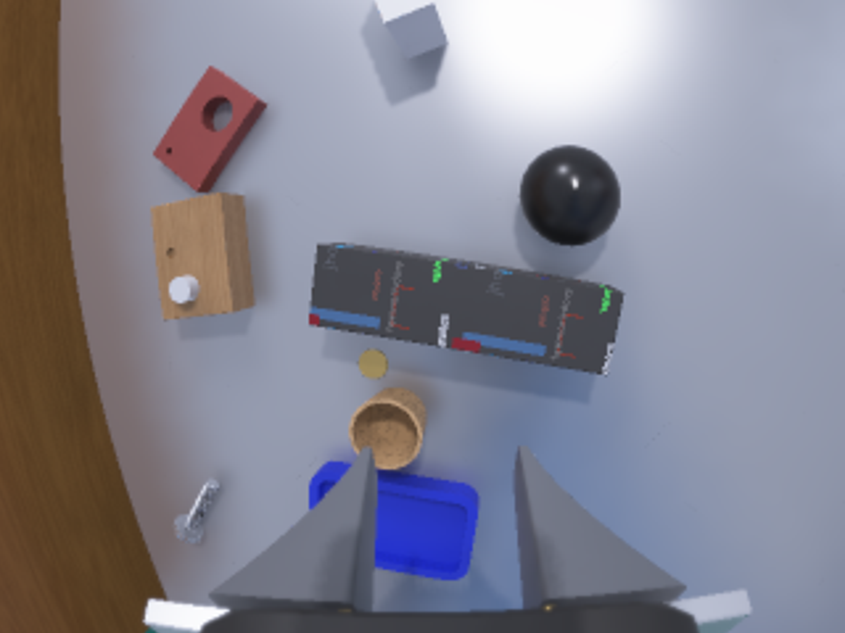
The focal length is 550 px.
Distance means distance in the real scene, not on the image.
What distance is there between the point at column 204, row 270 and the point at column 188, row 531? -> approx. 239 mm
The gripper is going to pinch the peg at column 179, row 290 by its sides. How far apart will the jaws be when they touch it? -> approx. 19 mm
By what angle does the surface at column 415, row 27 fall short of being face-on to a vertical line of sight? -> approx. 90°
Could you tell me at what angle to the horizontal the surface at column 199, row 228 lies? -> approx. 0°
